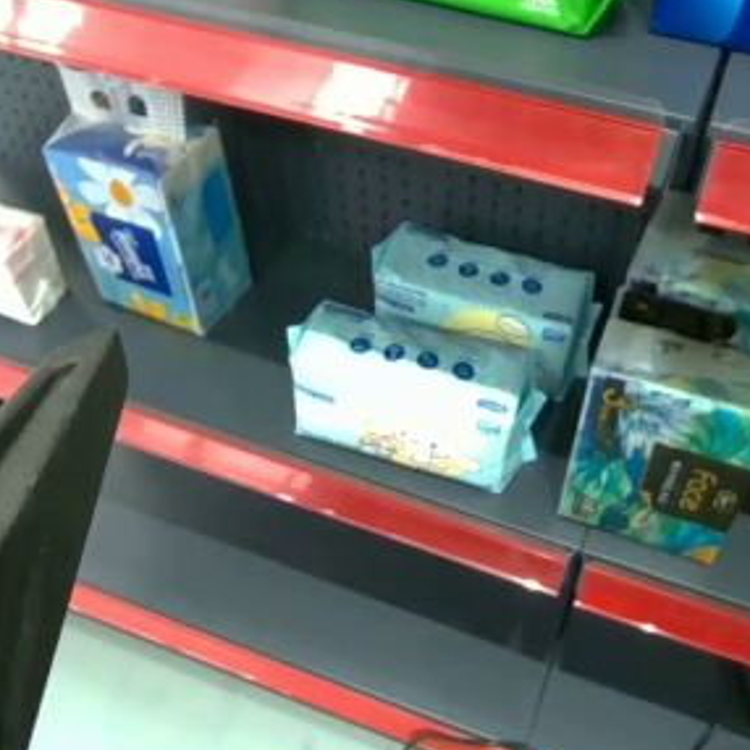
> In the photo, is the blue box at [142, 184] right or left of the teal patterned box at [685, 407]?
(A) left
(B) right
(A) left
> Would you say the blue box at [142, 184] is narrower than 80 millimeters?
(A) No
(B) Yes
(A) No
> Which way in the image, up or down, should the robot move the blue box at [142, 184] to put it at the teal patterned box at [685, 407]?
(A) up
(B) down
(B) down
